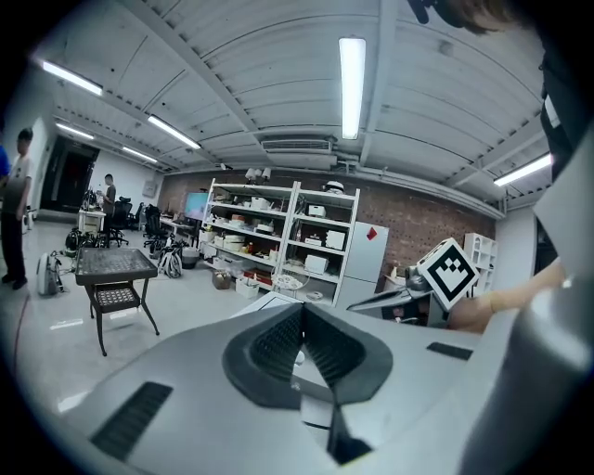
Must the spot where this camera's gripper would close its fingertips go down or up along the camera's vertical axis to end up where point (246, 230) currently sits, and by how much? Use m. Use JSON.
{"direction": "up", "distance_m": 0.155}

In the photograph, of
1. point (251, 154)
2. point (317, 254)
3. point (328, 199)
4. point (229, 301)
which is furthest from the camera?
point (251, 154)

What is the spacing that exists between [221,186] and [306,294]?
2.755 metres

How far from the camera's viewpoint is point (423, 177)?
225.3 centimetres

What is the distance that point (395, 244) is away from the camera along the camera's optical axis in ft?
7.717

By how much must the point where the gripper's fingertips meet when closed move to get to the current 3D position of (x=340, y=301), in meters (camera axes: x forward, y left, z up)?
(1.895, -0.618, -0.952)

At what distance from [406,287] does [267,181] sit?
8.998ft

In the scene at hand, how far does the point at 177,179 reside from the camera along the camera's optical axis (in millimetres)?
4079

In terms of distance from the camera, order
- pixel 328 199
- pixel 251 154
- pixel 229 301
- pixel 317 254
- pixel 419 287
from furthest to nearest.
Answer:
1. pixel 251 154
2. pixel 317 254
3. pixel 328 199
4. pixel 229 301
5. pixel 419 287

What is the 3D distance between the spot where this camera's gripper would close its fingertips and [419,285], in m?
0.164

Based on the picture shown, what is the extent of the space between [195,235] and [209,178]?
173.8cm

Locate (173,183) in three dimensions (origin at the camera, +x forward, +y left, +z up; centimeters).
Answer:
(413.4, 488.9, 205.2)

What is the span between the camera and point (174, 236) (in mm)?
2827

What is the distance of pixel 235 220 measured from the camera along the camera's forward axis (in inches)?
96.62

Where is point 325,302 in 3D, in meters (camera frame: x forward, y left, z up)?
(2.057, -0.403, -1.051)

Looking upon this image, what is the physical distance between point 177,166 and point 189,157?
113.8 centimetres

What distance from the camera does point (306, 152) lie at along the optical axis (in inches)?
89.40

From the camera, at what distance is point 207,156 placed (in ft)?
10.379

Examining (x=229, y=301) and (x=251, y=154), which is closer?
(x=229, y=301)

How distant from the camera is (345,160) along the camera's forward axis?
2.270 metres

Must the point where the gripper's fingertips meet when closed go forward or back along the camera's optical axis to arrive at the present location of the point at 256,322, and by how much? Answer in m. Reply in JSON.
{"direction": "back", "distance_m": 0.029}

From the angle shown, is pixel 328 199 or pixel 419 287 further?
pixel 328 199

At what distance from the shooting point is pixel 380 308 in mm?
165

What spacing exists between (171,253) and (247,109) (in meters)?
2.648

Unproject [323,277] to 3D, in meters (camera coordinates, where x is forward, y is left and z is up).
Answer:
(2.029, -0.357, -0.626)

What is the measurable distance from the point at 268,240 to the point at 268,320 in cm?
287.3

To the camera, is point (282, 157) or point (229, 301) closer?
point (229, 301)
